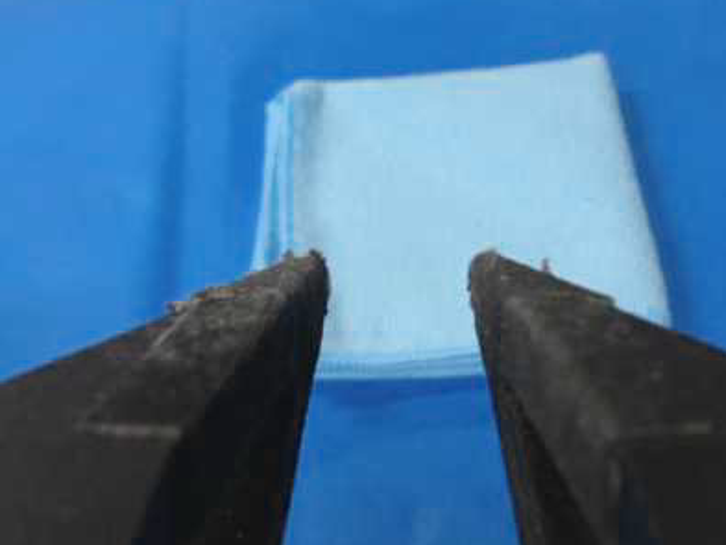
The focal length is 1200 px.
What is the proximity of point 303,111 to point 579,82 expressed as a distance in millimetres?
114

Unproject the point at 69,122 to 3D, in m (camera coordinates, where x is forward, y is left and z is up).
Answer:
(0.523, 0.127, 0.065)

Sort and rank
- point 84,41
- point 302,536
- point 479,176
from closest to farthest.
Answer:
point 302,536
point 479,176
point 84,41

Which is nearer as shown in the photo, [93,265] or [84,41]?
[93,265]

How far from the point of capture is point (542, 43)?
0.53 m

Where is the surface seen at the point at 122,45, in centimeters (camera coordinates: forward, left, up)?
(55.7, 11.1, 10.5)

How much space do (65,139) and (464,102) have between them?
6.75 inches

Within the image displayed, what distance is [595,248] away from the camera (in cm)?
43.4

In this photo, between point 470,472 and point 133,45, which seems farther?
point 133,45

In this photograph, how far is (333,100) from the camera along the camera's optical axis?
0.49 m

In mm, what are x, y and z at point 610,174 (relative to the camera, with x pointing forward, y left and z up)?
(459, -95, 38)

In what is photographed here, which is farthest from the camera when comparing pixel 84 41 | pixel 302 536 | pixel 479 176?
pixel 84 41

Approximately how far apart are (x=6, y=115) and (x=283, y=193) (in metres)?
0.15

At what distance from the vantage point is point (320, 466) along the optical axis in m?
0.40

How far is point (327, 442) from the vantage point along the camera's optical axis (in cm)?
40.1

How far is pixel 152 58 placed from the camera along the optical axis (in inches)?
21.59

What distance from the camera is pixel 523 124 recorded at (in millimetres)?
477

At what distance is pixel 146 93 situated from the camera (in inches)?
20.90

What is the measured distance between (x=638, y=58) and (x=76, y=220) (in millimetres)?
246

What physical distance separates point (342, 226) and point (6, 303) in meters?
0.13

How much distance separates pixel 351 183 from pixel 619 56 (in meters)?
0.14

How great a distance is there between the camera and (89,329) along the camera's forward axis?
44.4 cm

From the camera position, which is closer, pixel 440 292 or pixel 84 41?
pixel 440 292
